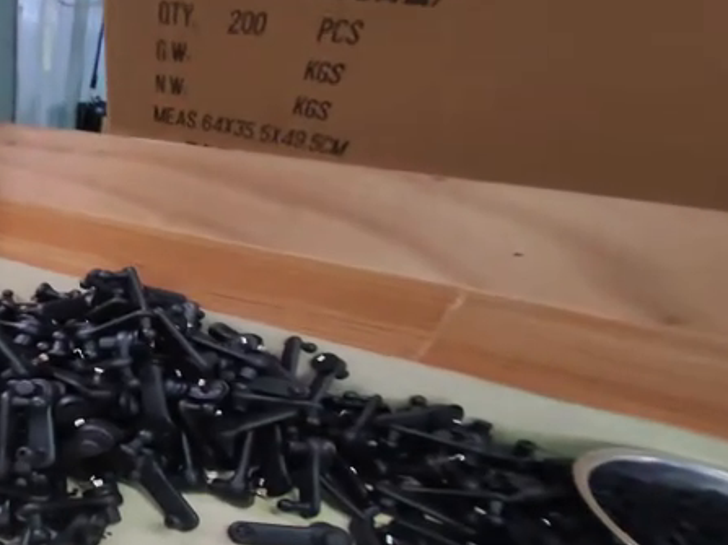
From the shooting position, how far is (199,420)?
0.430 m

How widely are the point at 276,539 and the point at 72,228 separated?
527mm

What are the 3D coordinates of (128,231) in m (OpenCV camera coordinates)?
(-0.273, -0.079, 0.601)

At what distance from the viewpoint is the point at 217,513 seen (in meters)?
0.398

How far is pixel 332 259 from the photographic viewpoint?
595mm

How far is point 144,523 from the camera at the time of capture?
34.8 cm

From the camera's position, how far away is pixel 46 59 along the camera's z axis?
2.846ft

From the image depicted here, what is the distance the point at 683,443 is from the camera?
2.206 ft

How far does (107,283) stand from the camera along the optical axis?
0.473 meters

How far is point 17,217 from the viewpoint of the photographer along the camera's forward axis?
1.985 feet

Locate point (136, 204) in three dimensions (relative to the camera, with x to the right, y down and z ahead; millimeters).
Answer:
(-257, -119, 592)

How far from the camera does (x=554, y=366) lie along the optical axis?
2.102 ft

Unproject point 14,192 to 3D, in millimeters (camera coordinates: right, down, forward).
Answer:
(-439, -161, 600)
